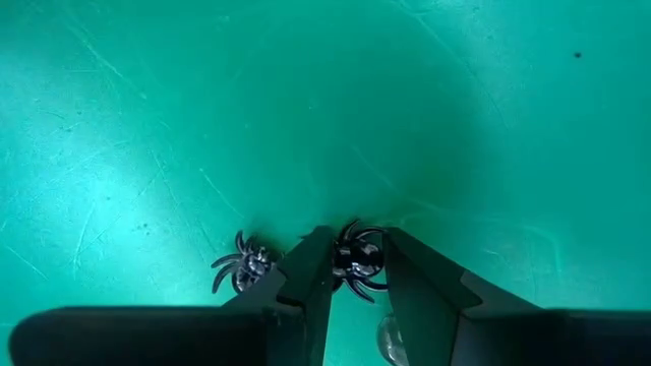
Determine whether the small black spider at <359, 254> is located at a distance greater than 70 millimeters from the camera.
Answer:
yes
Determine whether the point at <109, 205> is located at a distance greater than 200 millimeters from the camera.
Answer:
no
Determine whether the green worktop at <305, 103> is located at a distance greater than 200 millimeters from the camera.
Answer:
no
